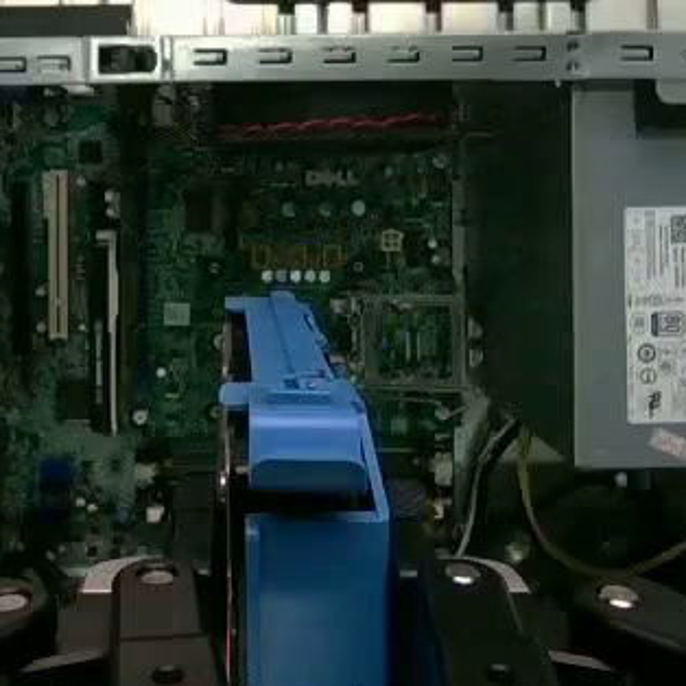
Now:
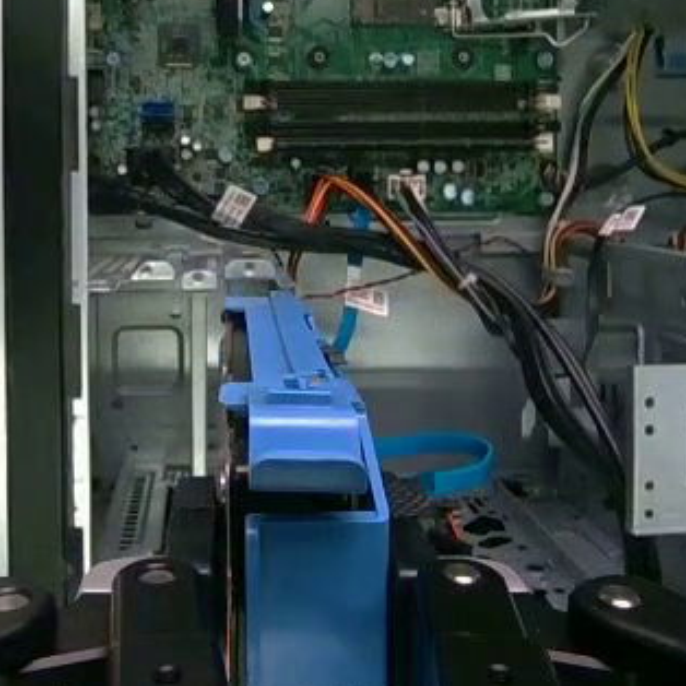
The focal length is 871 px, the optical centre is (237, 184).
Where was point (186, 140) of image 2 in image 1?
[83, 502]
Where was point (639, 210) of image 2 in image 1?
hidden
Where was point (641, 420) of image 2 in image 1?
out of view
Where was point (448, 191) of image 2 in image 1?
hidden
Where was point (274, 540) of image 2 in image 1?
moved
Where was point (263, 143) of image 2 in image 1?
[153, 513]
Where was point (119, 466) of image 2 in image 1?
out of view
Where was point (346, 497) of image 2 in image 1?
on the gripper
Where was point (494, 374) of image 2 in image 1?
out of view
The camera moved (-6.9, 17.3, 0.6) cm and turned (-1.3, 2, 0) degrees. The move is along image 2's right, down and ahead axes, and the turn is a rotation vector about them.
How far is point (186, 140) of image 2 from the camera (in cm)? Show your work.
In image 1: (83, 502)
Lens distortion: small
Corrected for the turn = (83, 502) rotated by (1.3, -2, 0) degrees = (53, 482)
Shift in y = 482 - 140 = 342 px
Pixels from centre = 482 - 184 = 298 px
Depth = (focal length * move down - pixels from centre * move ahead) / shift = (871 * 17.3 - 298 * 0.6) / 342 = (15068.3 - 178.8) / 342 = 14889.5 / 342 = 43.5 cm
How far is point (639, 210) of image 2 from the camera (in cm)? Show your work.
In image 1: hidden, so can't triangulate
Estimated depth: about 37.5 cm
